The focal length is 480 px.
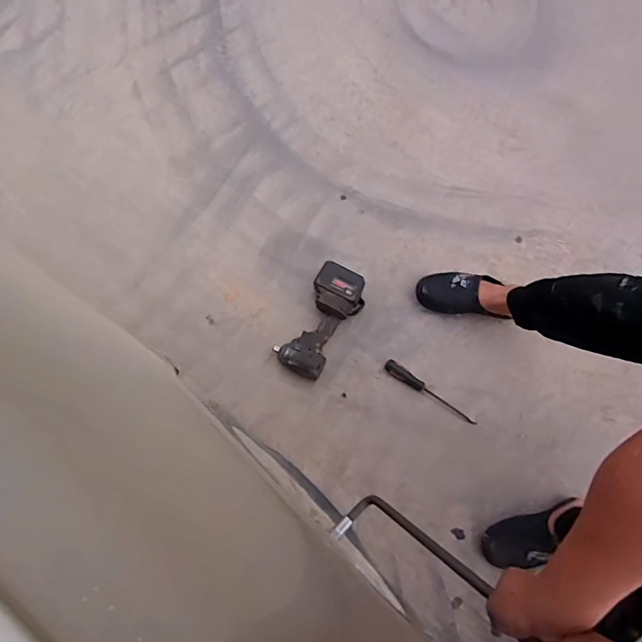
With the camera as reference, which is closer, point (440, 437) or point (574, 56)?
point (440, 437)

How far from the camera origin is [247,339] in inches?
45.76

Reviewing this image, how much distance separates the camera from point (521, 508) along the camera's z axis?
109.7 cm

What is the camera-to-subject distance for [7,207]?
120.8 centimetres

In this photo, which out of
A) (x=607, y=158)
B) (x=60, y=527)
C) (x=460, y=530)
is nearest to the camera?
(x=60, y=527)

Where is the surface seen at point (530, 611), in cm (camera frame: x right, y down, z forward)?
(22.4, 30.9, 51.0)

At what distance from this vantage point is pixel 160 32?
136.4 cm

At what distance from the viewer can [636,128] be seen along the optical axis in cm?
125.1

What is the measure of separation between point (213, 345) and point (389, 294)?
0.45m

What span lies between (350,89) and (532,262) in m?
0.69

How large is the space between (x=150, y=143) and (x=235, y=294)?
47.8 centimetres

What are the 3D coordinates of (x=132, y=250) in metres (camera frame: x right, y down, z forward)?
(-0.469, -0.176, 1.193)

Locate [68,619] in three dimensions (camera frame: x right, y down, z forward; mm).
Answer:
(-104, 123, 197)

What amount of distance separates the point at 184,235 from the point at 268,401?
47.4 cm

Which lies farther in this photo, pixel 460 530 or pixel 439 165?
pixel 439 165

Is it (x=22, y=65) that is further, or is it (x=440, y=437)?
(x=22, y=65)

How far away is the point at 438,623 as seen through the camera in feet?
3.31

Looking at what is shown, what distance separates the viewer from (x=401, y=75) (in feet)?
4.41

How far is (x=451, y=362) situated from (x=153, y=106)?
1.04 m

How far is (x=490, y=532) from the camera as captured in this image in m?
1.05

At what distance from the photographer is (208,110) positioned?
1.29 meters

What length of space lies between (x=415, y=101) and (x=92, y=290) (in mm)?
988

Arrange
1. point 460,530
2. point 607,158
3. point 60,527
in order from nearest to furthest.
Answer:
point 60,527 → point 460,530 → point 607,158
